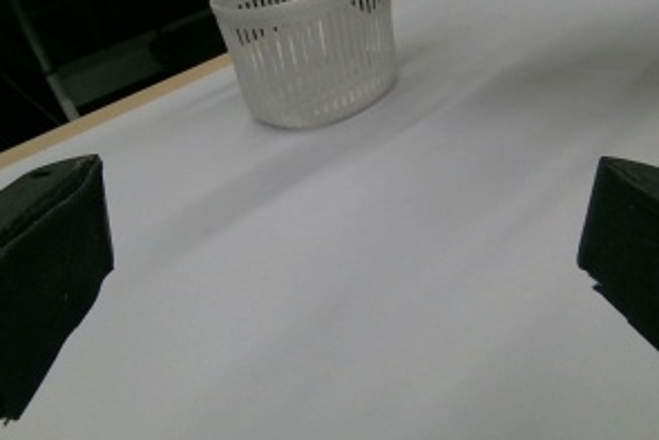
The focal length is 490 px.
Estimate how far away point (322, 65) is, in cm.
32.9
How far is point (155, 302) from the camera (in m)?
0.242
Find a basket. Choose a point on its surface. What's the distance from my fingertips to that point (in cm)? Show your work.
Where the fingertips would meet: pixel (353, 180), depth ≈ 11.2 cm
Basket: pixel (304, 30), depth ≈ 31.3 cm
Ahead = object depth - fingertip depth = 31.3 - 11.2 = 20.1 cm
Right of the fingertips ≈ -1.4 cm
Down from the fingertips ≈ -9.4 cm
Distance = sqrt(ahead^2 + right^2 + down^2) = sqrt(20.1^2 + (-1.4)^2 + (-9.4)^2) = 22.2 cm
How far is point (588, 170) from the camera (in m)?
0.258
